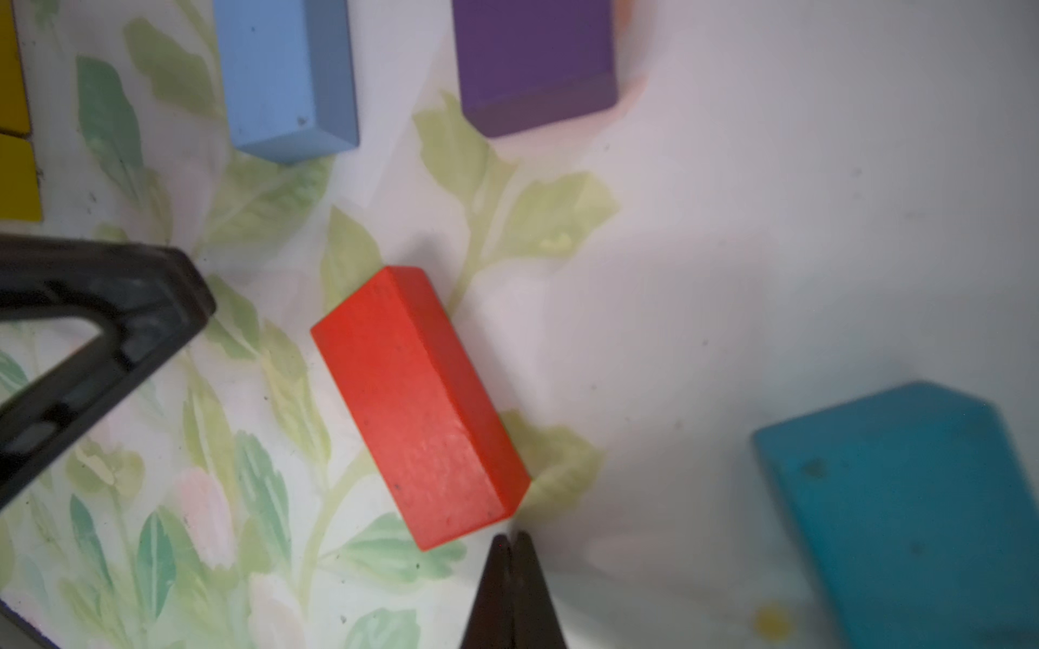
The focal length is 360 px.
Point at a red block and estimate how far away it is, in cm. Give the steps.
Location: (434, 436)
Endpoints: (361, 287), (481, 527)
Size in pixels = sqrt((481 - 361)^2 + (527 - 287)^2) = 268 px
Actual size: about 5.8 cm
Distance from the camera = focal length * actual size / size in pixels = 360 * 5.8 / 268 = 7.8 cm
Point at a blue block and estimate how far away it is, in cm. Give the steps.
Location: (287, 64)
Endpoints: (223, 84), (352, 72)
Size in pixels = sqrt((352 - 223)^2 + (84 - 72)^2) = 130 px
Actual size: about 3.1 cm
Distance from the camera = focal length * actual size / size in pixels = 360 * 3.1 / 130 = 8.6 cm
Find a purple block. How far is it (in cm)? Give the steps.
Location: (536, 48)
Endpoints: (459, 69), (614, 58)
Size in pixels = sqrt((614 - 459)^2 + (69 - 58)^2) = 155 px
Actual size: about 2.9 cm
Distance from the camera = focal length * actual size / size in pixels = 360 * 2.9 / 155 = 6.7 cm
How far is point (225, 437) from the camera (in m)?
0.133
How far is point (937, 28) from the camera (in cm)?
5.8
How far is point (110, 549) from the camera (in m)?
0.173
